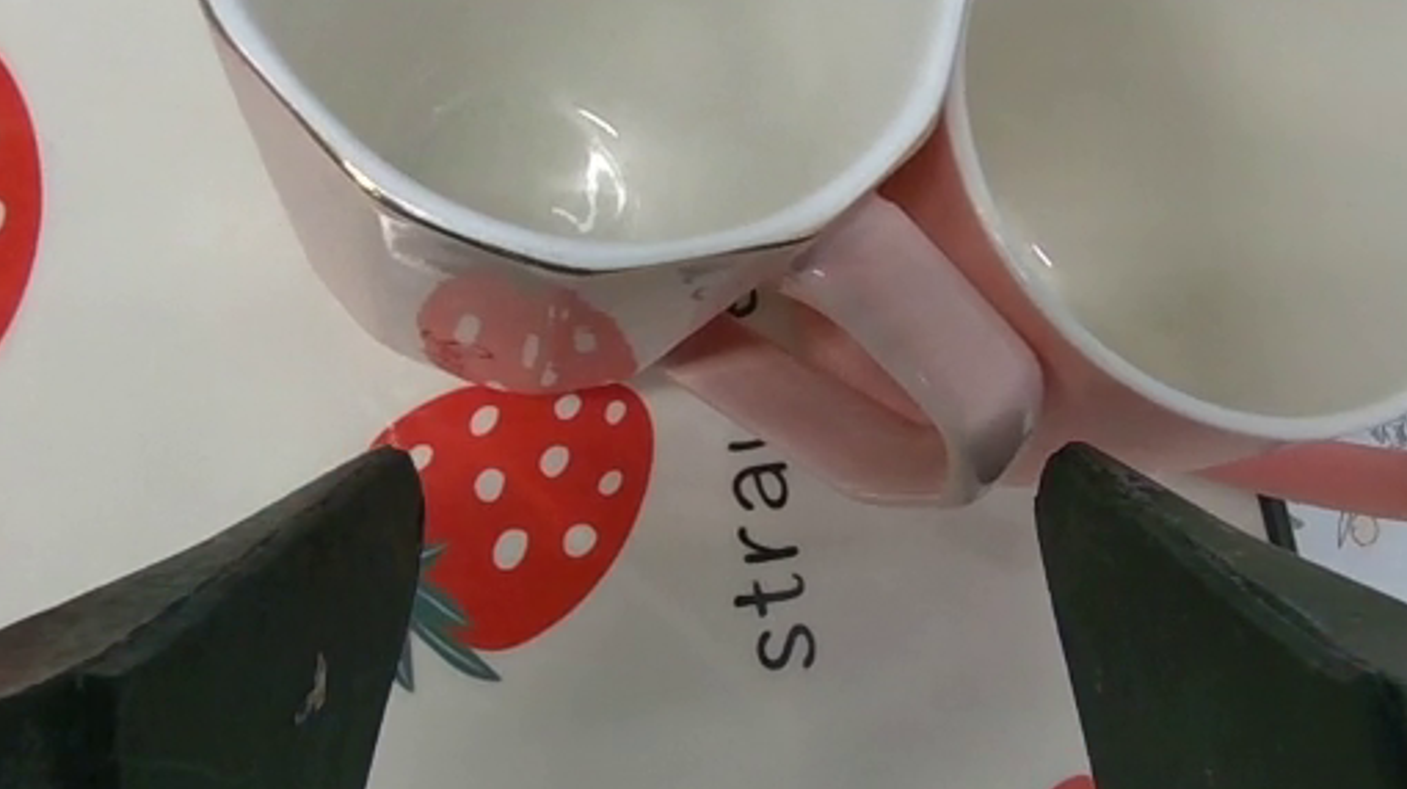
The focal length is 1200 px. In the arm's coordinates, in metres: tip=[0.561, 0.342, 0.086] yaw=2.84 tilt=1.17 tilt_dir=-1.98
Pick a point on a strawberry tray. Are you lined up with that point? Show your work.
Strawberry tray: pixel (726, 765)
Going straight down, the gripper lands at: (627, 533)
Error right in the image ≈ 0.019 m
Error up in the image ≈ -0.040 m
Image right, in the arm's axes = (cos(yaw), sin(yaw)) = (cos(2.84), sin(2.84)) = (-0.955, 0.297)
Image up, in the arm's axes = (-sin(yaw), cos(yaw)) = (-0.297, -0.955)
Move = error right · image right + error up · image up = 0.019 · (-0.955, 0.297) + (-0.040) · (-0.297, -0.955) = (-0.006, 0.044) m
Goal = tip + move = (0.561, 0.342) + (-0.006, 0.044) = (0.555, 0.386) m
Distance to move = √((-0.006)² + 0.044²) = 0.044 m
Lined up (within 0.02 m)? 0.044 ≥ 0.02, so no
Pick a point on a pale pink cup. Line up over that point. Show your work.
Pale pink cup: pixel (1215, 175)
Going straight down, the gripper lands at: (627, 533)
Error right in the image ≈ 0.083 m
Error up in the image ≈ 0.053 m
Image right, in the arm's axes = (cos(yaw), sin(yaw)) = (cos(2.84), sin(2.84)) = (-0.955, 0.297)
Image up, in the arm's axes = (-sin(yaw), cos(yaw)) = (-0.297, -0.955)
Move = error right · image right + error up · image up = 0.083 · (-0.955, 0.297) + 0.053 · (-0.297, -0.955) = (-0.095, -0.026) m
Goal = tip + move = (0.561, 0.342) + (-0.095, -0.026) = (0.466, 0.316) m
Distance to move = √((-0.095)² + (-0.026)²) = 0.098 m
Lined up before moving (within 0.02 m)? 0.098 ≥ 0.02, so no
